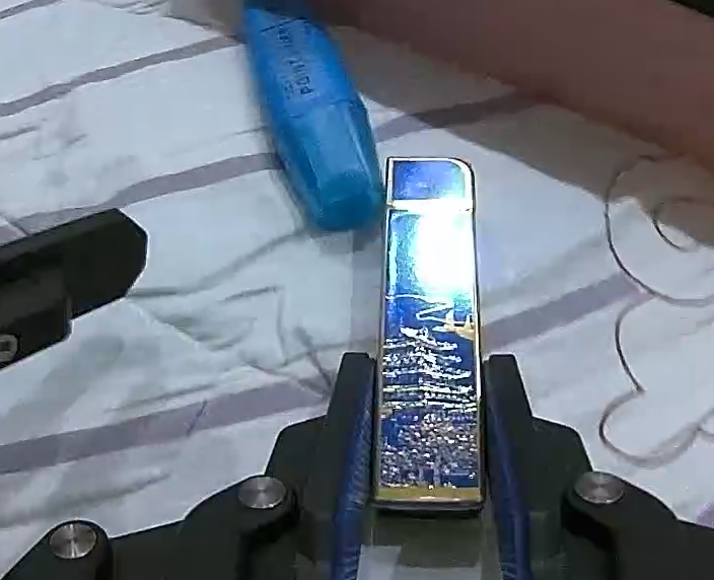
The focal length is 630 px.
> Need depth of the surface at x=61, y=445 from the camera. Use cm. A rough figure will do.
Roughly 13cm.
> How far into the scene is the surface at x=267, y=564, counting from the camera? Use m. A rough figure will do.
Roughly 0.07m.
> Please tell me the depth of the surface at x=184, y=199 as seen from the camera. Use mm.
Roughly 159mm.
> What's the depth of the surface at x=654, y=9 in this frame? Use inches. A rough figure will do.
Roughly 5in.
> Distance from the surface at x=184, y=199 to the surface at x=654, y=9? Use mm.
Roughly 127mm.
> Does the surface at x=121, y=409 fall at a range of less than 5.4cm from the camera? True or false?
False.
